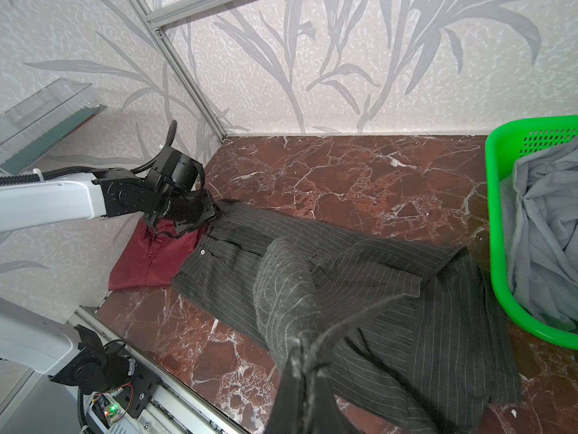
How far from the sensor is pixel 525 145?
447 mm

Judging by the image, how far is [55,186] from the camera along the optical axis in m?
0.352

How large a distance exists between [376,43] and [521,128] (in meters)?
0.344

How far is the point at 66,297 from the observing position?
2.356ft

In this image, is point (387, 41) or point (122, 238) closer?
point (387, 41)

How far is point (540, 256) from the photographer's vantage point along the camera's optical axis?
342 mm

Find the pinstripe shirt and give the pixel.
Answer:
(376, 286)

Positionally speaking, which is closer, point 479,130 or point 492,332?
point 492,332

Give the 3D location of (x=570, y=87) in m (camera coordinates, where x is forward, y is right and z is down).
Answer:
(0.460, 0.565, -0.242)

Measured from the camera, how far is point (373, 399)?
0.358 metres

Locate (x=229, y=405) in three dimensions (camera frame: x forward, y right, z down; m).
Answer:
(0.440, -0.106, 0.317)

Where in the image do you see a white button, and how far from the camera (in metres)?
(202,252), 0.648 metres

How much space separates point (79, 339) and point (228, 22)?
2.526ft

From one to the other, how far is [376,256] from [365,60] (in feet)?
1.496

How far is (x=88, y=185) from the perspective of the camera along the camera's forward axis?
0.370 meters

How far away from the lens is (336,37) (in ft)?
1.934

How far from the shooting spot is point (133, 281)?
677 mm

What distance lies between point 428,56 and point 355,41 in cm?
16.9

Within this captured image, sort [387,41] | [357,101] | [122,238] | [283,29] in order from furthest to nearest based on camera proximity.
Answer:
[122,238], [357,101], [283,29], [387,41]
